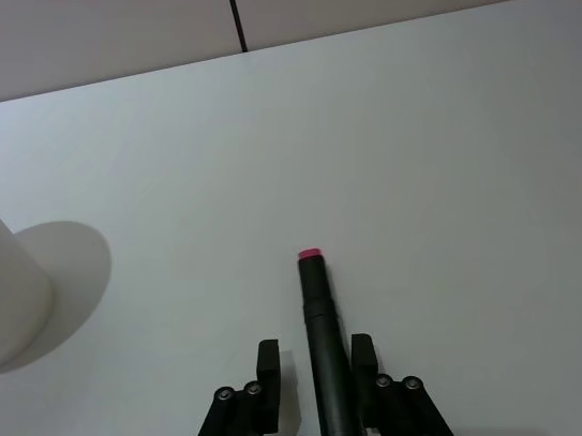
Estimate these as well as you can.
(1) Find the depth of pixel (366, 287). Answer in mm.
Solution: It's 207 millimetres away.
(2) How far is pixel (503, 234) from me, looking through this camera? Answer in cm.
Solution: 21.4 centimetres or so.
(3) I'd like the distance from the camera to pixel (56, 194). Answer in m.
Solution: I'd say 0.276 metres.
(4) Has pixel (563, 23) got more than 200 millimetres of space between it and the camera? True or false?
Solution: True.
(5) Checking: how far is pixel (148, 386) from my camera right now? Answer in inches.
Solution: It's about 7.5 inches away.
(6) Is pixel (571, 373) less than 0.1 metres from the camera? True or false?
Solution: False.
